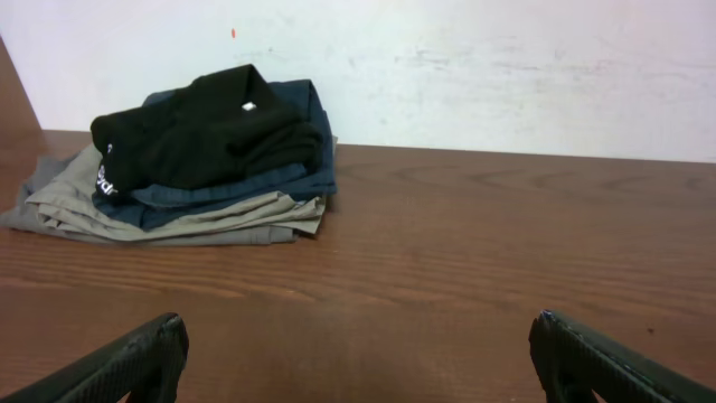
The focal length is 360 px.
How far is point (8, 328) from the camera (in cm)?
28.0
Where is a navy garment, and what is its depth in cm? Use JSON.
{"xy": [297, 93], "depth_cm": 49.1}
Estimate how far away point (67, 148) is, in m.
0.557
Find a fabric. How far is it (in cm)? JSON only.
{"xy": [222, 133], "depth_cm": 37.2}
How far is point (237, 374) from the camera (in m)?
0.257
